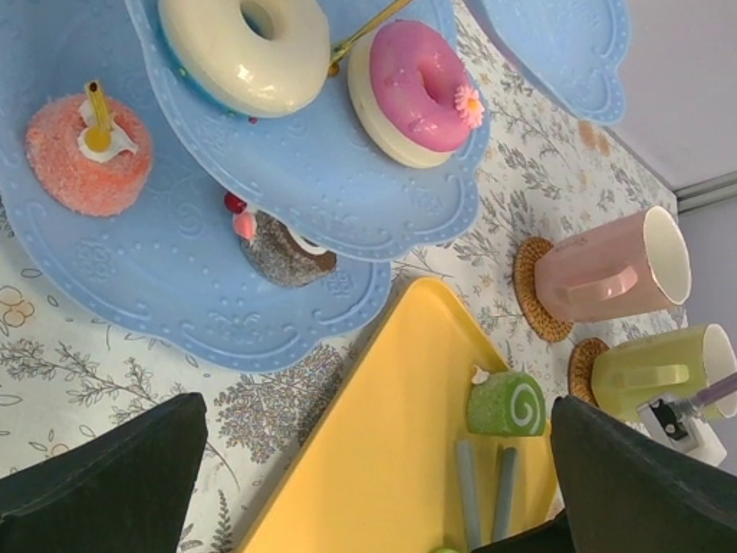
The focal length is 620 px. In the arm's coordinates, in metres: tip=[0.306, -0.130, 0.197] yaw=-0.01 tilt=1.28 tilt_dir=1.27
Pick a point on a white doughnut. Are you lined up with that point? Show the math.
White doughnut: pixel (260, 71)
Where the gripper would land if it went straight down: (99, 455)
Gap right in the picture ≈ -0.009 m (as if seen from straight overhead; perspective puts the point's pixel right of the landing spot)
Gap up in the picture ≈ 0.123 m
Picture right, in the arm's axes = (cos(yaw), sin(yaw)) = (cos(-0.01), sin(-0.01)) = (1.000, -0.010)
Picture up, in the arm's axes = (-sin(yaw), cos(yaw)) = (0.010, 1.000)
Move = gap right × picture right + gap up × picture up = -0.009 × (1.000, -0.010) + 0.123 × (0.010, 1.000) = (-0.008, 0.123) m
Target = tip + move = (0.306, -0.130) + (-0.008, 0.123) = (0.298, -0.007) m
Distance to move = √((-0.008)² + 0.123²) = 0.123 m
Lined up (within 0.02 m)? 0.123 ≥ 0.02, so no
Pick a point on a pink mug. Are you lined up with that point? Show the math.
Pink mug: pixel (615, 270)
Where the gripper would land if it went straight down: (99, 455)
Gap right in the picture ≈ 0.329 m
Gap up in the picture ≈ 0.153 m
Picture right, in the arm's axes = (cos(yaw), sin(yaw)) = (cos(-0.01), sin(-0.01)) = (1.000, -0.010)
Picture up, in the arm's axes = (-sin(yaw), cos(yaw)) = (0.010, 1.000)
Move = gap right × picture right + gap up × picture up = 0.329 × (1.000, -0.010) + 0.153 × (0.010, 1.000) = (0.331, 0.150) m
Target = tip + move = (0.306, -0.130) + (0.331, 0.150) = (0.637, 0.020) m
Distance to move = √(0.331² + 0.150²) = 0.363 m
Lined up (within 0.02 m)? 0.363 ≥ 0.02, so no
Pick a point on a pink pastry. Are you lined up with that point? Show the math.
Pink pastry: pixel (417, 102)
Where the gripper would land if it went straight down: (99, 455)
Gap right in the picture ≈ 0.069 m
Gap up in the picture ≈ 0.149 m
Picture right, in the arm's axes = (cos(yaw), sin(yaw)) = (cos(-0.01), sin(-0.01)) = (1.000, -0.010)
Picture up, in the arm's axes = (-sin(yaw), cos(yaw)) = (0.010, 1.000)
Move = gap right × picture right + gap up × picture up = 0.069 × (1.000, -0.010) + 0.149 × (0.010, 1.000) = (0.070, 0.148) m
Target = tip + move = (0.306, -0.130) + (0.070, 0.148) = (0.376, 0.018) m
Distance to move = √(0.070² + 0.148²) = 0.164 m
Lined up (within 0.02 m)? 0.164 ≥ 0.02, so no
